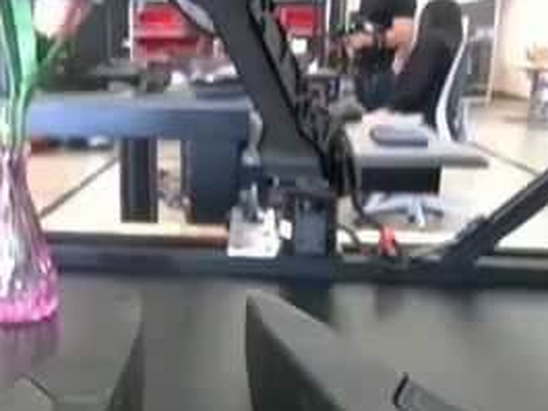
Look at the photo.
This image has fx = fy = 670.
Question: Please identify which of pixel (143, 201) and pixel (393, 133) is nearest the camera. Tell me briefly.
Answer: Depth-wise, of pixel (143, 201) and pixel (393, 133), the nearer is pixel (393, 133).

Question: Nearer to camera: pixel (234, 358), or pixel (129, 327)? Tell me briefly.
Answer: Comparing pixel (234, 358) and pixel (129, 327), the smaller distance from the camera belongs to pixel (129, 327).

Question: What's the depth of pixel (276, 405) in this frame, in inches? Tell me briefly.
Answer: From the lens, pixel (276, 405) is about 3.6 in away.

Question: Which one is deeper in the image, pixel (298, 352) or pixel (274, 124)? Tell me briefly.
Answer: From the camera's viewpoint, the farther of pixel (274, 124) and pixel (298, 352) is pixel (274, 124).

